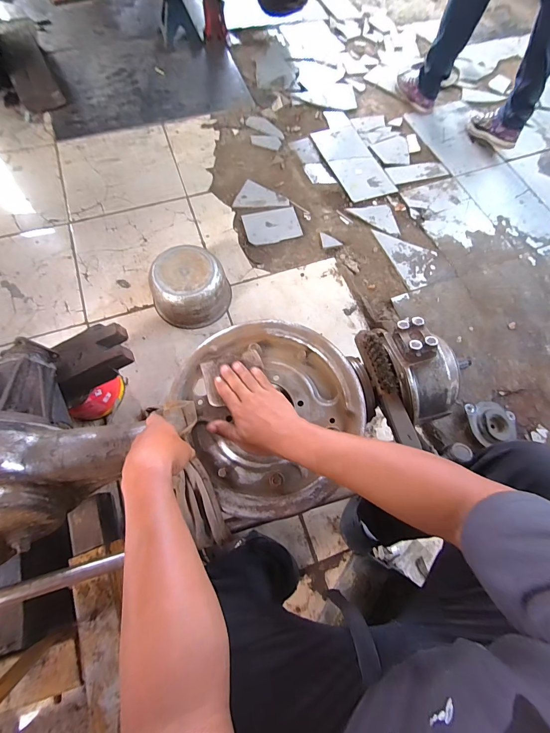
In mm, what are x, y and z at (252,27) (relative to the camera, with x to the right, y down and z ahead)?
(-107, -1603, 1448)

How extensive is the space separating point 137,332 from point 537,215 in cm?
144.3

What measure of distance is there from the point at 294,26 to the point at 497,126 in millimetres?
1098

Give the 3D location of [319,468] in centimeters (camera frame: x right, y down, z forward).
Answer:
(5.4, 12.4, 37.5)

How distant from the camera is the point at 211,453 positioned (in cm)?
46.4

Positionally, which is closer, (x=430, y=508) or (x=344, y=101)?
(x=430, y=508)

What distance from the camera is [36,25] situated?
1.357 m

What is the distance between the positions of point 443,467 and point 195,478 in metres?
0.315

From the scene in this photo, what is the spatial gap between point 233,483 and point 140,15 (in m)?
2.108

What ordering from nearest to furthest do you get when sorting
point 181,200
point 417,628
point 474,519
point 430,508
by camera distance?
point 474,519 < point 430,508 < point 417,628 < point 181,200

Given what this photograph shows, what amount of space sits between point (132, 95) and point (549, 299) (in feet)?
5.624

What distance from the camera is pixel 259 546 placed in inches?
24.90

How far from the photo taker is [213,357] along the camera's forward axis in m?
0.506

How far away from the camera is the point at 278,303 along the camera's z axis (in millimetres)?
950

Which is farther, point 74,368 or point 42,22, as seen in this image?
point 42,22

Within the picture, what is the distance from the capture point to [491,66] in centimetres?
141.7

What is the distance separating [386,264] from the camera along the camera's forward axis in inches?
40.20

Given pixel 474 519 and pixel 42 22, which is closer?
pixel 474 519

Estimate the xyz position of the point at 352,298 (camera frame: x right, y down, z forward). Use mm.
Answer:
(247, -216, 973)

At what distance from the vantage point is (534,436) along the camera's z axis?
82.4 centimetres

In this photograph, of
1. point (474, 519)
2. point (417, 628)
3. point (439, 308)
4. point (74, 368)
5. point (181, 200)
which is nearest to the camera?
point (474, 519)

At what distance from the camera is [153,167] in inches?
43.71

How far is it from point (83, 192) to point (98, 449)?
1034 mm
